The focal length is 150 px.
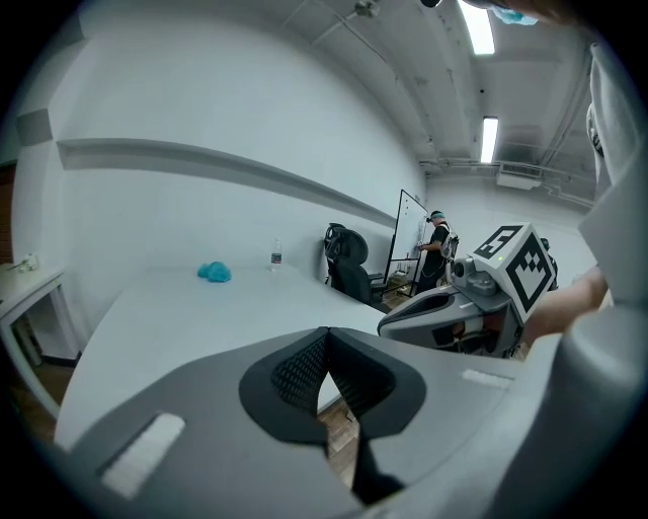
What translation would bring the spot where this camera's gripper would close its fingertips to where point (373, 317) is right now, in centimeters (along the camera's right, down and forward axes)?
(18.7, 19.7, 47.7)

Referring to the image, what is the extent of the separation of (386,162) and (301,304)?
2.284 m

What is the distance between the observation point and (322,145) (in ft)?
3.951

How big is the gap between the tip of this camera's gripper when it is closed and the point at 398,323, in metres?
0.072

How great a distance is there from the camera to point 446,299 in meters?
0.155

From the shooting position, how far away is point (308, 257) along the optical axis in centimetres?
152.3

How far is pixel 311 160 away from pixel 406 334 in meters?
1.381

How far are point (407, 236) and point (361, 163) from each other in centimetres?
112.5

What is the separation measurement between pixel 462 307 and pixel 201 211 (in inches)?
48.87

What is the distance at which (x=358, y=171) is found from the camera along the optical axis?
1.593 m

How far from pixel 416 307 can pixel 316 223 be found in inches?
55.19

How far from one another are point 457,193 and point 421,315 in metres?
4.576

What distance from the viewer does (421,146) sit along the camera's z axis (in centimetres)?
234.7

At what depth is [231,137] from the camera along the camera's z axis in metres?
0.735

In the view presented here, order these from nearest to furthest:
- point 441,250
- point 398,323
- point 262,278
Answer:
point 398,323, point 262,278, point 441,250

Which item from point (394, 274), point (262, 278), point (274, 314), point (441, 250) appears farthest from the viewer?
point (394, 274)

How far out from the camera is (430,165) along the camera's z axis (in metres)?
2.880

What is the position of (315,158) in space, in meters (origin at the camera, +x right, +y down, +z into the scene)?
(-0.088, -0.848, 1.189)

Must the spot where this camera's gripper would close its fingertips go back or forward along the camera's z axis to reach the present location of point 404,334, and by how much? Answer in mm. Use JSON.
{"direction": "forward", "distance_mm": 19}

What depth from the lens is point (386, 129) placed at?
1.820 m

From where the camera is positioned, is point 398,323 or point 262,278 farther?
point 262,278

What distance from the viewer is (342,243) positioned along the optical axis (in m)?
0.817

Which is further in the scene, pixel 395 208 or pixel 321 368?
pixel 395 208

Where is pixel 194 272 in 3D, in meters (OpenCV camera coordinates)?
(-0.726, 0.086, 0.698)

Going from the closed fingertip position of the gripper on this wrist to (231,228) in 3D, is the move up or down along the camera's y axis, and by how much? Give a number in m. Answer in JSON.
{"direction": "up", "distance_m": 0.255}

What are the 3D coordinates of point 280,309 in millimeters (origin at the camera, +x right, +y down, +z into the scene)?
(-169, 202, 552)

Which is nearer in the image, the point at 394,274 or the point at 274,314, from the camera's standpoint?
the point at 274,314
